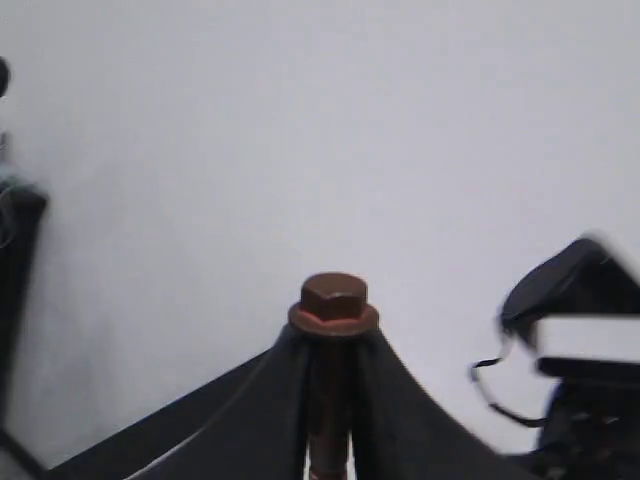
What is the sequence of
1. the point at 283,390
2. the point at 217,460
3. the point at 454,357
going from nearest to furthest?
the point at 217,460 → the point at 283,390 → the point at 454,357

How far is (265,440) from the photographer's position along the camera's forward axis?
0.07 metres

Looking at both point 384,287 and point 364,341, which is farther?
point 384,287

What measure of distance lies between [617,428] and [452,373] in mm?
321

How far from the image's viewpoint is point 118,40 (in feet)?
2.10

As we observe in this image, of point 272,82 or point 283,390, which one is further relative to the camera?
point 272,82

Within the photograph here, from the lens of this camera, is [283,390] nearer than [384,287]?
Yes

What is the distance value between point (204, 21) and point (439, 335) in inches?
18.28

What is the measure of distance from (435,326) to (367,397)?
0.50 metres

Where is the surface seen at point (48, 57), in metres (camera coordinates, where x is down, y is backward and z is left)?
(-0.217, -0.672, 0.367)

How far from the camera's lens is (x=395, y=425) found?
74 mm

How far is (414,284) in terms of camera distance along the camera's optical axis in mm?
564

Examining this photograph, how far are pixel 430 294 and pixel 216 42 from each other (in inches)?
15.45

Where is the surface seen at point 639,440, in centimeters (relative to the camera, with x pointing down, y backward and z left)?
(10.8, -24.2, -15.5)

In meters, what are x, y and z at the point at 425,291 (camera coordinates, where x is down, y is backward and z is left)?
(0.083, -0.560, -0.119)

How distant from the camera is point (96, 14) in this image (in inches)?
25.35

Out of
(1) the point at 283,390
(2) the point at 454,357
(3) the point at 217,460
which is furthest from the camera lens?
(2) the point at 454,357

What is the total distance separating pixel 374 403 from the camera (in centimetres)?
8.3

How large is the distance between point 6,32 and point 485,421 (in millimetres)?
795

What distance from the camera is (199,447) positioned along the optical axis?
0.223ft

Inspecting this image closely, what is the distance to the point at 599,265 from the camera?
0.805 ft

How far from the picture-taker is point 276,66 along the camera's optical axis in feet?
1.91

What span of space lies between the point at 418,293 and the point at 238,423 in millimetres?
507
